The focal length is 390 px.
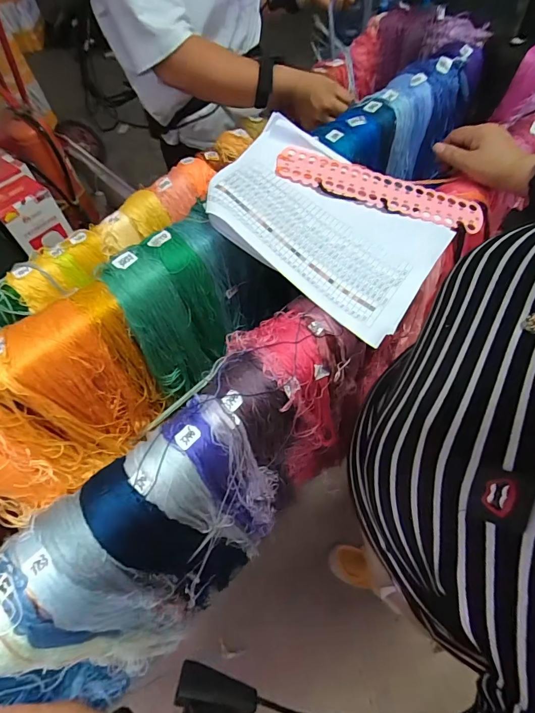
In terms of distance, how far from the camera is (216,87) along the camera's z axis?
709 mm

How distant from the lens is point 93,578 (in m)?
0.378

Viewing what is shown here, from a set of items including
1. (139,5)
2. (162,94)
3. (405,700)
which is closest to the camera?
(139,5)

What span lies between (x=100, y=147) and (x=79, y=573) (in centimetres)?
273.3

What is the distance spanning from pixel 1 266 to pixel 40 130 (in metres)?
0.621

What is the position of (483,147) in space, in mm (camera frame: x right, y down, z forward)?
(308, -298, 562)

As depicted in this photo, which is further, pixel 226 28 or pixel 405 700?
pixel 405 700

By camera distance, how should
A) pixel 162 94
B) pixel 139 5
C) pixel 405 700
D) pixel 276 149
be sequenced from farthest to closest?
pixel 405 700 → pixel 162 94 → pixel 139 5 → pixel 276 149

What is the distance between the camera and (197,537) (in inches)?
21.93

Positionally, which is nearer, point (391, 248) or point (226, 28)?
point (391, 248)

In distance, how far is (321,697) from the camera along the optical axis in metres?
1.058

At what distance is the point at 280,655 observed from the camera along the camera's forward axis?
112.9cm

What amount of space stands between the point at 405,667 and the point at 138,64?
1.562 m

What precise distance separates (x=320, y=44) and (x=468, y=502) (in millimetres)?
1406

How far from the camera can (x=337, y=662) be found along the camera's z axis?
3.653 feet

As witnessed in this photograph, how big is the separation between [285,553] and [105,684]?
814 mm

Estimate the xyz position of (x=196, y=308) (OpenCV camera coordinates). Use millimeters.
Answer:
(-97, -65, 537)

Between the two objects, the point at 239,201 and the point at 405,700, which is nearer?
the point at 239,201

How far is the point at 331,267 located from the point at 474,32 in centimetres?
65.9

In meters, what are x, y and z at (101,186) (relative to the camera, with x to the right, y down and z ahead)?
(-0.662, -0.678, 1.569)

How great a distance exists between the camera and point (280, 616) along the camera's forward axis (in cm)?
119.6

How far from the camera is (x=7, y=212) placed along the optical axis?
1.032 meters

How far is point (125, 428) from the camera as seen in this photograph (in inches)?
22.75
